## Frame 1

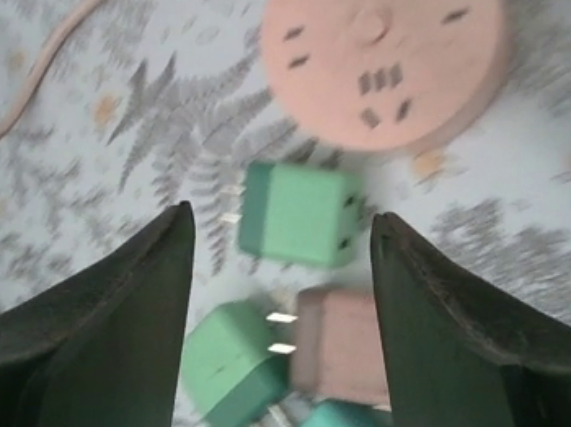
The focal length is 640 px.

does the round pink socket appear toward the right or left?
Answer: right
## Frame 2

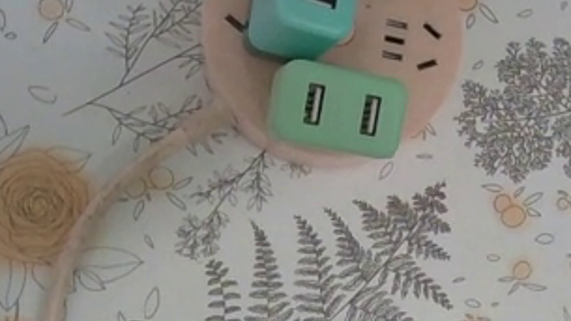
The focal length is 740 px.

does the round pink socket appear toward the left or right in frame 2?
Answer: right
